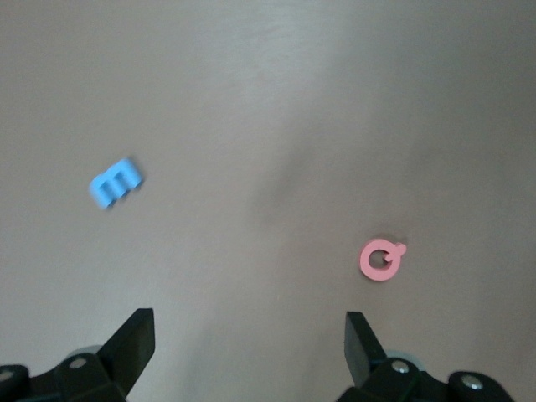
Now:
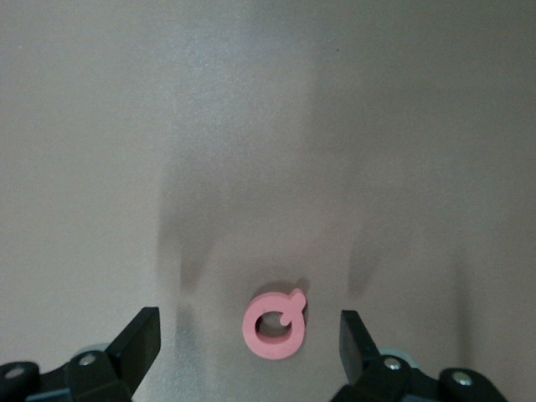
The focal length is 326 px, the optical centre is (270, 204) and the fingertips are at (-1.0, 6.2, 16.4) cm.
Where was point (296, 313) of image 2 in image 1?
[397, 256]
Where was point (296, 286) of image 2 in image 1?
[400, 240]
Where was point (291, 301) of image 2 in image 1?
[397, 248]
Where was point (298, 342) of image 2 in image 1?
[393, 273]
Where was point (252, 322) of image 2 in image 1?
[370, 252]
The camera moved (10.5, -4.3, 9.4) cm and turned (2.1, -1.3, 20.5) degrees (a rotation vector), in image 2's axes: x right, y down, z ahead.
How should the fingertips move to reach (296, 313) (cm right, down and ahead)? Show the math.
Same point in image 1: (397, 256)
Lens distortion: small
With the camera's turn undone = (397, 256) rotated by (-2.1, 1.3, -20.5) degrees = (418, 219)
Parallax in x = 418 - 296 = 122 px
Pixels from centre = 418 - 270 = 148 px
Depth = (focal length * move right - pixels from centre * move ahead) / parallax = (326 * 10.5 - 148 * 9.4) / 122 = (3423 - 1391.2) / 122 = 2031.8 / 122 = 16.7 cm
Right of the camera = (x - centre x) * depth / focal length = (296 - 270) * 16.7 / 326 = 1.3 cm
Down from the camera = (y - centre y) * depth / focal length = (313 - 204) * 16.7 / 326 = 5.6 cm
From the fingertips = (right, down, depth) - fingertips = (1.3, 5.6, 16.7) - (-1.0, 6.2, 16.4) = (2.3, -0.6, 0.3) cm
Would the fingertips close on that exact spot? maybe
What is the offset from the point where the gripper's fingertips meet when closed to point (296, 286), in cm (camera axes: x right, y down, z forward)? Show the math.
Same point in image 1: (400, 240)
Lens distortion: small
With the camera's turn undone = (400, 240) rotated by (-2.1, 1.3, -20.5) degrees = (415, 202)
Parallax in x = 415 - 296 = 119 px
Pixels from centre = 415 - 270 = 145 px
Depth = (focal length * move right - pixels from centre * move ahead) / parallax = (326 * 10.5 - 145 * 9.4) / 119 = (3423 - 1363) / 119 = 2060 / 119 = 17.3 cm
Right of the camera = (x - centre x) * depth / focal length = (296 - 270) * 17.3 / 326 = 1.4 cm
Down from the camera = (y - centre y) * depth / focal length = (286 - 204) * 17.3 / 326 = 4.4 cm
From the fingertips = (right, down, depth) - fingertips = (1.4, 4.4, 17.3) - (-1.0, 6.2, 16.4) = (2.4, -1.8, 0.9) cm
Would the fingertips close on that exact spot? maybe
